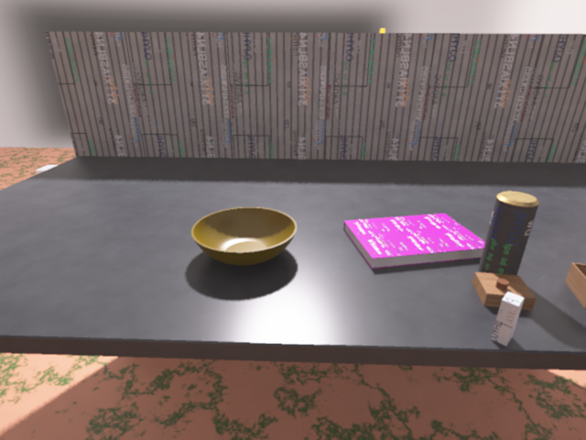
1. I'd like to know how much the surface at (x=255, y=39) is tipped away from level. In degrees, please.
90
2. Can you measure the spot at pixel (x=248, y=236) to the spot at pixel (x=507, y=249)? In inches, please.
16.7
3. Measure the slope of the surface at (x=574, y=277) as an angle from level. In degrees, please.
90
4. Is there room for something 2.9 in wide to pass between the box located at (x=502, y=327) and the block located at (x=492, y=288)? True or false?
false
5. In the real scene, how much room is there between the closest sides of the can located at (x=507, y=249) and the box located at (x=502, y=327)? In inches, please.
4.4
